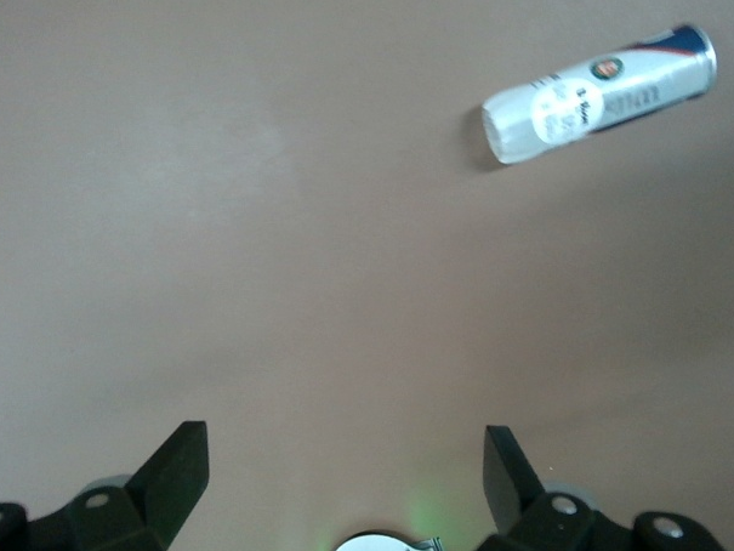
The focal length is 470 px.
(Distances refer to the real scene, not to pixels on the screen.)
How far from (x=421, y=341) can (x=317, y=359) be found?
0.141 metres

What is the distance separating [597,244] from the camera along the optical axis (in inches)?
22.26

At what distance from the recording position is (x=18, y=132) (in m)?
0.564

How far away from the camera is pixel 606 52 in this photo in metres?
0.507

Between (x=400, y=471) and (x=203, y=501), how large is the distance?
0.991ft

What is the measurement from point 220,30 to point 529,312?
493mm

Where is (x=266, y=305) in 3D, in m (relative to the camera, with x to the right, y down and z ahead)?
(-0.130, 0.038, 0.609)

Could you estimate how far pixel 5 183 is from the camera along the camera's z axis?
58.3 cm

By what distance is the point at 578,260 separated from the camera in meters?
0.572

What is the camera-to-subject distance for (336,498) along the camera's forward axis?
690 millimetres

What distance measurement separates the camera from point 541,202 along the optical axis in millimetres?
555

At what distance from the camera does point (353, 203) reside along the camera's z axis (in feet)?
1.859

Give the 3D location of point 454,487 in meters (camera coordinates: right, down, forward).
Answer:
(0.126, 0.306, 0.673)

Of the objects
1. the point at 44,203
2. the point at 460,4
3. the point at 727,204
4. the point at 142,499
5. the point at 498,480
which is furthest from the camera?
the point at 44,203

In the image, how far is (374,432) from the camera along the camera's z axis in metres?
0.655

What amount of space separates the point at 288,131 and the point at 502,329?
0.360 metres

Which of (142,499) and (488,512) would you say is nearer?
(142,499)

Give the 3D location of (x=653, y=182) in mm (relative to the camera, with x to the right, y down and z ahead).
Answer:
(337, -109, 542)

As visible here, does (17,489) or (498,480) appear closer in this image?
(498,480)

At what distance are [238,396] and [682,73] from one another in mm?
637

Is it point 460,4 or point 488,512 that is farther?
point 488,512

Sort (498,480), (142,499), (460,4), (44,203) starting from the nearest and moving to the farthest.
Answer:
(142,499)
(498,480)
(460,4)
(44,203)

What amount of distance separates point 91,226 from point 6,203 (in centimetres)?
10.7
